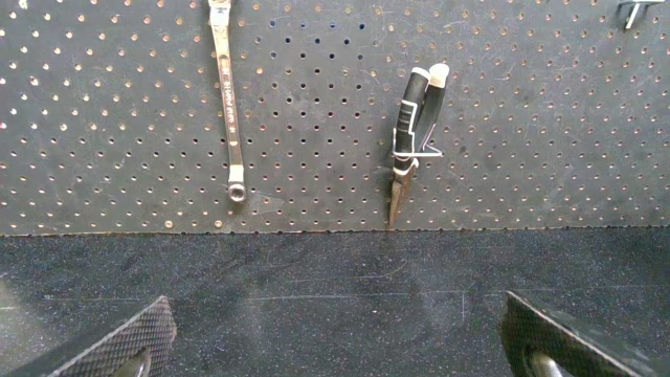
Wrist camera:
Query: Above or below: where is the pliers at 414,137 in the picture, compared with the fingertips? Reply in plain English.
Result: In the picture, the pliers at 414,137 is above the fingertips.
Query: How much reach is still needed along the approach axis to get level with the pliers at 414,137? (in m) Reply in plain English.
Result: Along the gripper's pointing direction, the pliers at 414,137 lies ahead of the fingertips by 0.243 m.
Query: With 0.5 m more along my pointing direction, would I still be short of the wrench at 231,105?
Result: No
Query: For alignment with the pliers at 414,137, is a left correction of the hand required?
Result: No
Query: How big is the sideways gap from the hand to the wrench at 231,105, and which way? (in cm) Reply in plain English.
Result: Taken left-right from the claw, the wrench at 231,105 is located 10.1 cm left.
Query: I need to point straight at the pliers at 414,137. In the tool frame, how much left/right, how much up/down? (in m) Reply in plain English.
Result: To center the pliers at 414,137 on the tool axis, the gripper moves 0.066 m right and 0.025 m down.
